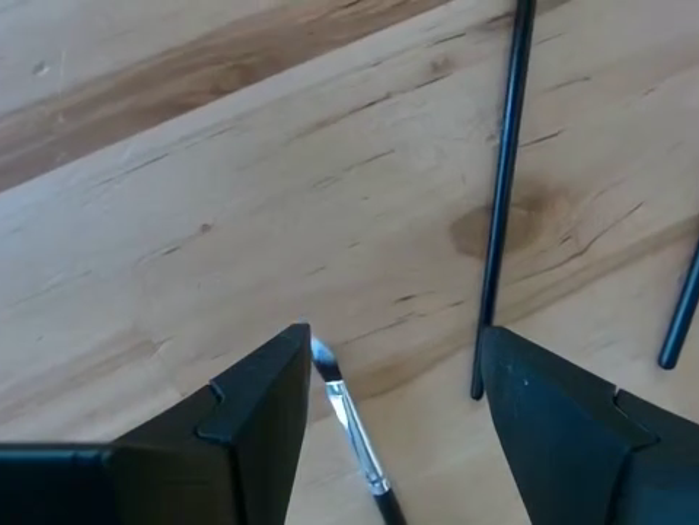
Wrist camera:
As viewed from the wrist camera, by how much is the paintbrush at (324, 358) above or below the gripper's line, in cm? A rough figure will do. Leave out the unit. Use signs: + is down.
2

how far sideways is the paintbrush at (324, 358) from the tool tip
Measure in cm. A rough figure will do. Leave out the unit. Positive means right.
-2

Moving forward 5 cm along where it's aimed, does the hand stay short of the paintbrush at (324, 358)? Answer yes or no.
no

